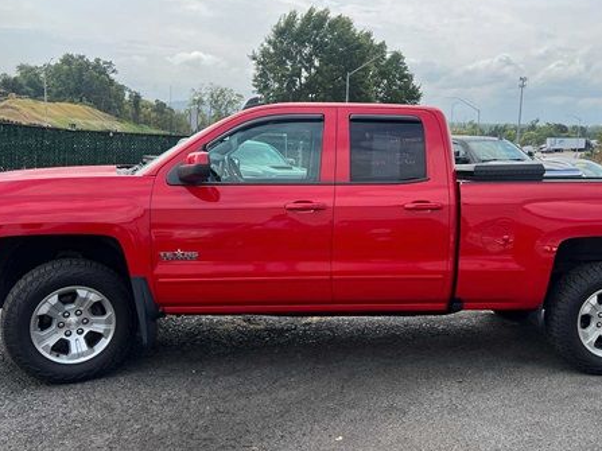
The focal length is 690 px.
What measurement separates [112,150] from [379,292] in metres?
15.4

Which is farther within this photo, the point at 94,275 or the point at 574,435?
the point at 94,275

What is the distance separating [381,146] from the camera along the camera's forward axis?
500cm

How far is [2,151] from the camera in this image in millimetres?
14701

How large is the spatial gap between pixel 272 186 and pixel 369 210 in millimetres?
694

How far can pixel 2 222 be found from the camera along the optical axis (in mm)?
4720

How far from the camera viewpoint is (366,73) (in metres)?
68.2

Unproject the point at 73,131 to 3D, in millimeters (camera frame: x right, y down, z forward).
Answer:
(-5422, -2251, 17078)

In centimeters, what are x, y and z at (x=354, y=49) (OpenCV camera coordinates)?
(527, -1716, 6750)

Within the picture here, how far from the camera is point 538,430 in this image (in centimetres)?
407

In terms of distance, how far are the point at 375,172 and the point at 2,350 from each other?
324 cm

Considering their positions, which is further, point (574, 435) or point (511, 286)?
point (511, 286)

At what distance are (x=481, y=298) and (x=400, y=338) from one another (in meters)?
1.14

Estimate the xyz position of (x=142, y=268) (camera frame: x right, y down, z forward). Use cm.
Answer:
(-108, 29, 481)

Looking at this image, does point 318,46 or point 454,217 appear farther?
point 318,46

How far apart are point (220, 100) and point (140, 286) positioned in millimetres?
68205

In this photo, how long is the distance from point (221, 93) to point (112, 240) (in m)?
68.5

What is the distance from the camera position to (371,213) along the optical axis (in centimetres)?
481

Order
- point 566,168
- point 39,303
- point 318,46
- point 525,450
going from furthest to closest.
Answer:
point 318,46, point 566,168, point 39,303, point 525,450

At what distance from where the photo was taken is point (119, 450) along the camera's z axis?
389 centimetres

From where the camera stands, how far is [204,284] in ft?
15.9

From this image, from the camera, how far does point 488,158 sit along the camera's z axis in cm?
1407

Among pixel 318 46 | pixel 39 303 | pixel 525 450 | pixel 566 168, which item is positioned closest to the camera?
pixel 525 450
